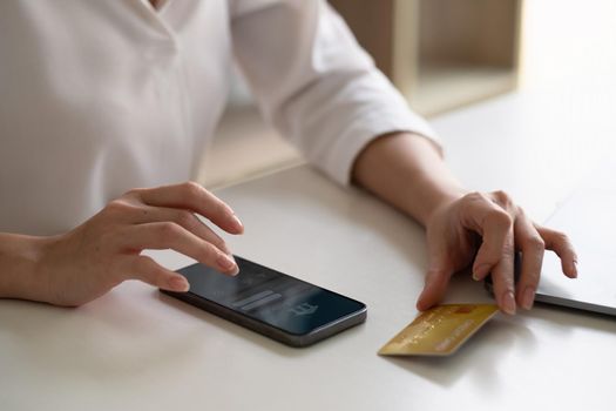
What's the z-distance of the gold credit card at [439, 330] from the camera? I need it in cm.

80.2 centimetres

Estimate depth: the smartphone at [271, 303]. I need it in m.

0.830 metres

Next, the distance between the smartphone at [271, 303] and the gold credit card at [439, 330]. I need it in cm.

10.7 centimetres

